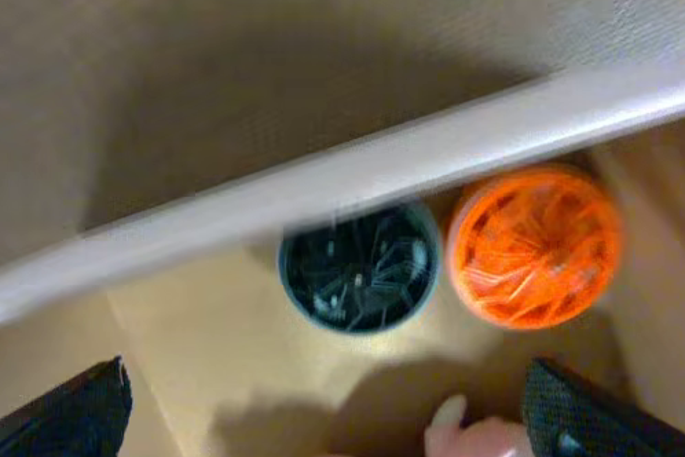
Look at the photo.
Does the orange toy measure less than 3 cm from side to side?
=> no
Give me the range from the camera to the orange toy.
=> It's about 13.5 cm away.
